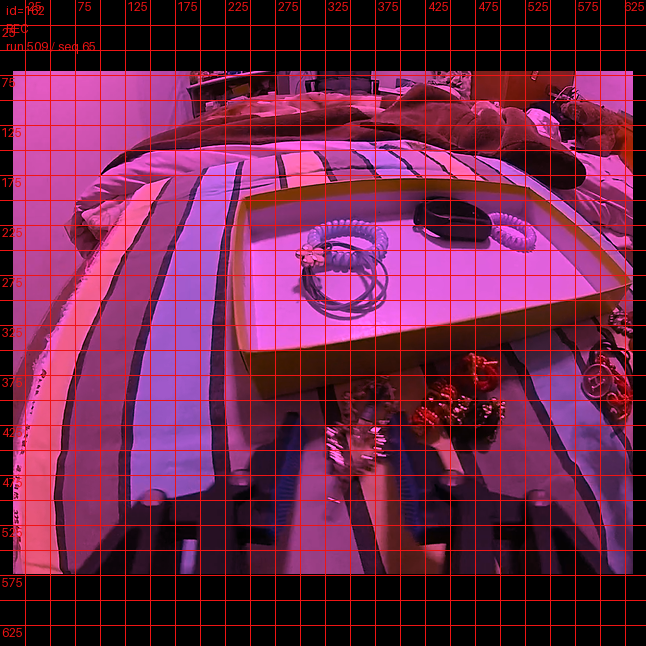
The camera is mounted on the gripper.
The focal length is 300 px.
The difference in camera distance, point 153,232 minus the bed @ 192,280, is 0.06 m.
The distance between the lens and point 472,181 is 0.23 m.
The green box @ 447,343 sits 0.13 m from the camera.
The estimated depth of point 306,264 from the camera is 0.17 m.
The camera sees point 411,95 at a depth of 0.63 m.
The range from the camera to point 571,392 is 0.12 m.
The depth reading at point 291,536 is 0.09 m.
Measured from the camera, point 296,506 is 0.10 m away.
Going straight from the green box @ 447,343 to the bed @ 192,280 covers 0.17 m.
